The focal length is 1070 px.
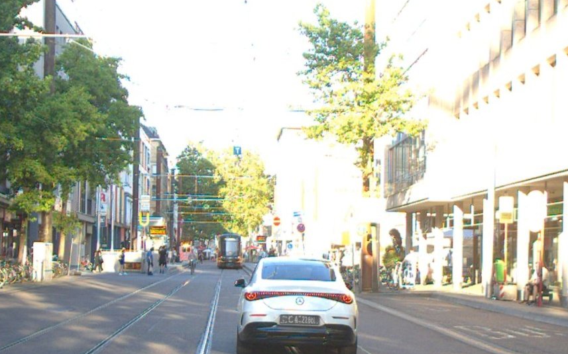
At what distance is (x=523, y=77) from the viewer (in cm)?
3746

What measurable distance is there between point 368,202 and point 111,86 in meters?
17.1

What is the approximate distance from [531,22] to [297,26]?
462 inches

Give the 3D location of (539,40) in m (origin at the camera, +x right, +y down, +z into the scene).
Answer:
(8.34, -4.25, 35.49)

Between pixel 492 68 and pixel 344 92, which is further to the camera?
pixel 344 92

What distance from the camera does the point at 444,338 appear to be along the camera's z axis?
2132 cm

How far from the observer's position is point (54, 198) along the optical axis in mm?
47987

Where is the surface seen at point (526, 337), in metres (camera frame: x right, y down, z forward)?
(4.92, 3.10, 21.68)

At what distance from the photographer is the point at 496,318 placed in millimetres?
27511

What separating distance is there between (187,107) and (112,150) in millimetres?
7422

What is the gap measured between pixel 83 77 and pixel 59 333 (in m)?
36.7

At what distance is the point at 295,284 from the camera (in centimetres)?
1502

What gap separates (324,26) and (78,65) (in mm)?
15908

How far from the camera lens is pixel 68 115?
1718 inches

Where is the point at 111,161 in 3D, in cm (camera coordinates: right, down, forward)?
(-895, -77, 5548)

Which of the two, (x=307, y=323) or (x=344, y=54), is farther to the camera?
(x=344, y=54)

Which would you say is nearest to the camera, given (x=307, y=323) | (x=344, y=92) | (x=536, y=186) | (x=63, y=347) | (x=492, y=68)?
(x=307, y=323)

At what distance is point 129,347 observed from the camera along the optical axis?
1689 cm

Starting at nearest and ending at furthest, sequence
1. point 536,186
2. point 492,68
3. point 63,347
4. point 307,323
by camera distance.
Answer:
point 307,323 < point 63,347 < point 536,186 < point 492,68

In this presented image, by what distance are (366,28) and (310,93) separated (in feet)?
12.9

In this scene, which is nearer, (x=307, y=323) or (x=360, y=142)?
(x=307, y=323)

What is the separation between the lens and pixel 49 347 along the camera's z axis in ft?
55.2

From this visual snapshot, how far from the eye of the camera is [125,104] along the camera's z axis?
193 feet
